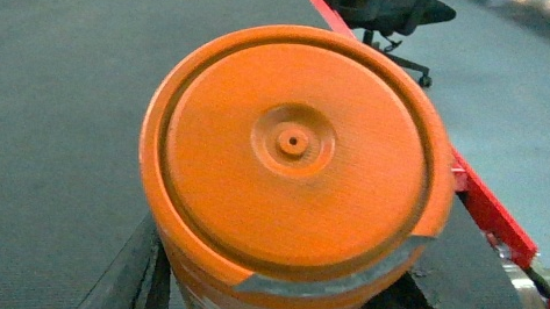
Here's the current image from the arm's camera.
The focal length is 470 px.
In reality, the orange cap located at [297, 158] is 4cm wide.
